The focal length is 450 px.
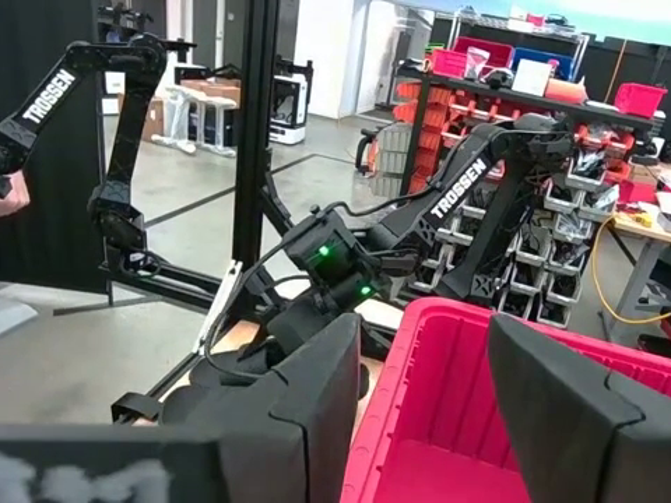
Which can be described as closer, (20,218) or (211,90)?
(20,218)

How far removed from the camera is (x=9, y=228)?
6.854 feet

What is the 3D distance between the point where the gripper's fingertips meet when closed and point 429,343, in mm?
404

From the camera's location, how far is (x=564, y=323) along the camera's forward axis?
2.161m

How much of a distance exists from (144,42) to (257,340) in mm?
475

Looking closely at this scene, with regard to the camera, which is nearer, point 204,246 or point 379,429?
point 379,429

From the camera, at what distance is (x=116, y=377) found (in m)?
1.769

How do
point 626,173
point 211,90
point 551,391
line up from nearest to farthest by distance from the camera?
1. point 551,391
2. point 626,173
3. point 211,90

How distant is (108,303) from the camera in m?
2.199

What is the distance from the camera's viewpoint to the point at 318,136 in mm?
5547

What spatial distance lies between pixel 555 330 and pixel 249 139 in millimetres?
472

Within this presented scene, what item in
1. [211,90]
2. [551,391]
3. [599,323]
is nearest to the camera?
[551,391]

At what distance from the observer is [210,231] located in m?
3.033

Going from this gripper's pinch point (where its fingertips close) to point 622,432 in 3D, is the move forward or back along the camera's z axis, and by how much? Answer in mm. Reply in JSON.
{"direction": "back", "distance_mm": 54}

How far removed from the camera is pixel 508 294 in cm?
224.0

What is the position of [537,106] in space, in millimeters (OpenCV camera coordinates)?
(888, -635, 1904)

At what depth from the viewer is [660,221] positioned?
77.06 inches

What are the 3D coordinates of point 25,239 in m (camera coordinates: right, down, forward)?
(-1.346, -0.051, 2.107)

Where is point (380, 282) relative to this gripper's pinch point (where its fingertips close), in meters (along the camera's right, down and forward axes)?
(0.037, 0.020, 0.455)

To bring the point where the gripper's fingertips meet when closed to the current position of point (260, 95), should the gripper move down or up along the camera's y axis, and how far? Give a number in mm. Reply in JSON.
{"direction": "up", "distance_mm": 232}

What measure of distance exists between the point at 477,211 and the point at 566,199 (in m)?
0.407

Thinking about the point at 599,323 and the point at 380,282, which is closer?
the point at 380,282

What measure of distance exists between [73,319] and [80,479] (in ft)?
7.626

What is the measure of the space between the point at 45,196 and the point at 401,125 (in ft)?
5.795

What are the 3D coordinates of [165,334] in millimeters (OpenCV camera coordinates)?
(-729, 362, 2037)

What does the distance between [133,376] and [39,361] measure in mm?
360

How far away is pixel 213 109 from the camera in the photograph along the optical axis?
4.579m
